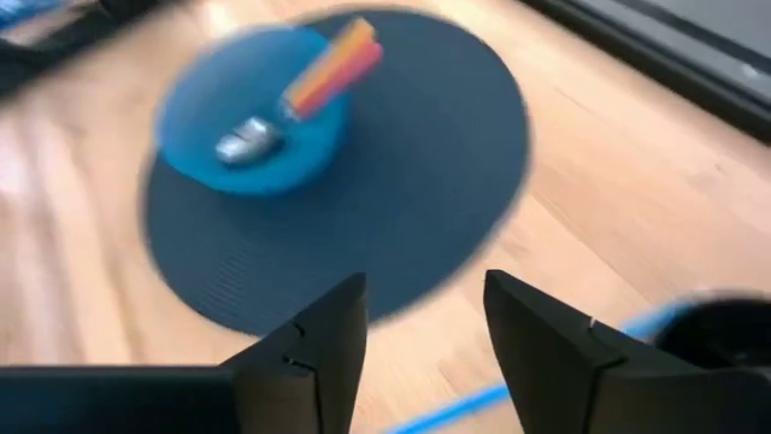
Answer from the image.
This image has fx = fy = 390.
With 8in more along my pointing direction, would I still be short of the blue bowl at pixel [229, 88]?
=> yep
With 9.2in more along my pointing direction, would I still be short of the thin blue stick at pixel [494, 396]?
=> nope
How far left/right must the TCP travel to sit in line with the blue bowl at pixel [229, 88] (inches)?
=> left 6.6in
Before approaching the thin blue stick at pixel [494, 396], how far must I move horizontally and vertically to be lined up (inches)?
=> right 2.3in, down 5.6in
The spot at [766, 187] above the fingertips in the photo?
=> yep
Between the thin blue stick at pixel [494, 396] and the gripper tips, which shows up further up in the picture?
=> the gripper tips
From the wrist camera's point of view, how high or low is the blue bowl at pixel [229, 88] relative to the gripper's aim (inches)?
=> up 1.6in
